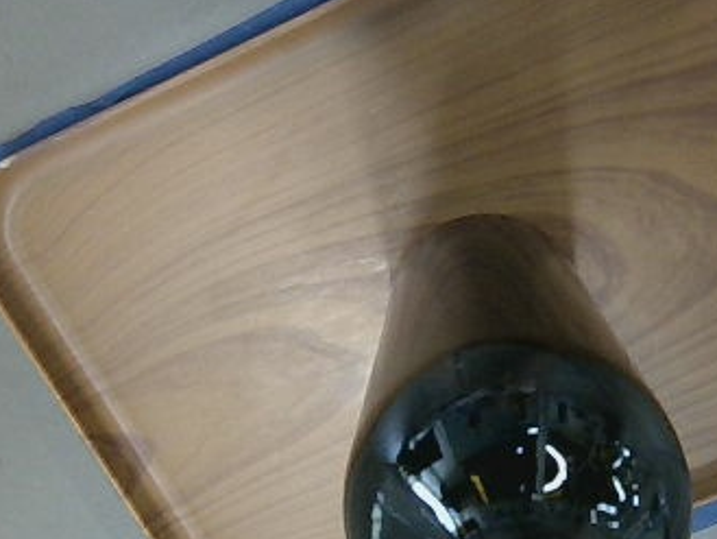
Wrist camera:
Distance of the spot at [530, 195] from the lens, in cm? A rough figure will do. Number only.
35
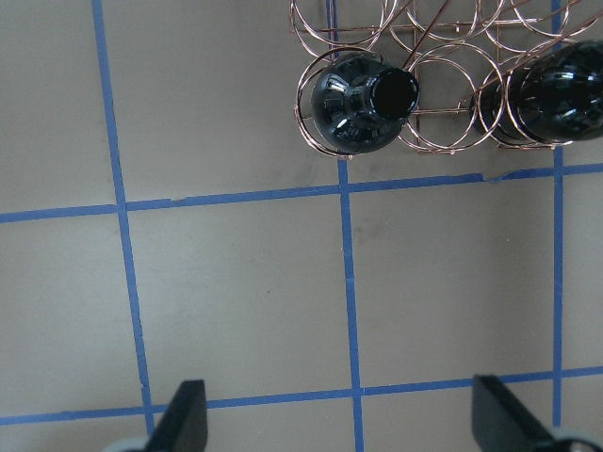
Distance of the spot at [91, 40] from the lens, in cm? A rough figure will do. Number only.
45
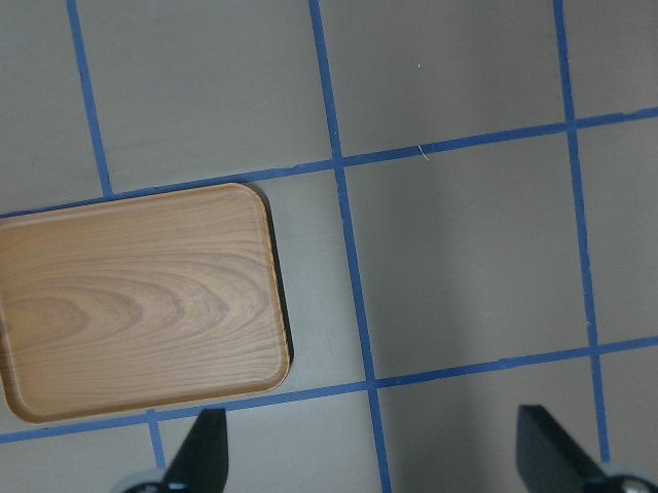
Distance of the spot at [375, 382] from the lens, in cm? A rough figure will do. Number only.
52
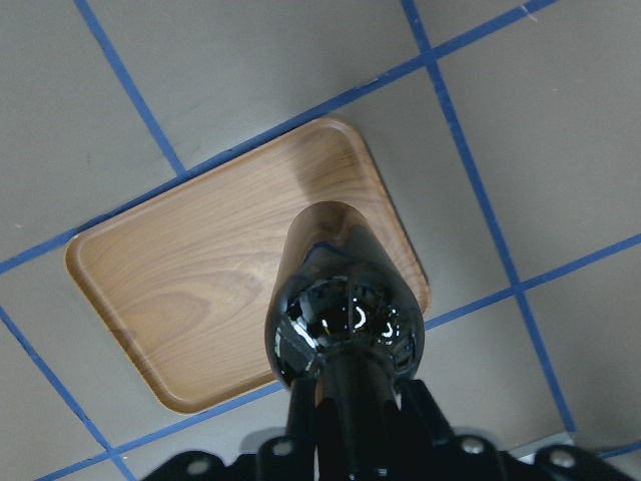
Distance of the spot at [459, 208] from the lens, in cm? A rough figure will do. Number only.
44
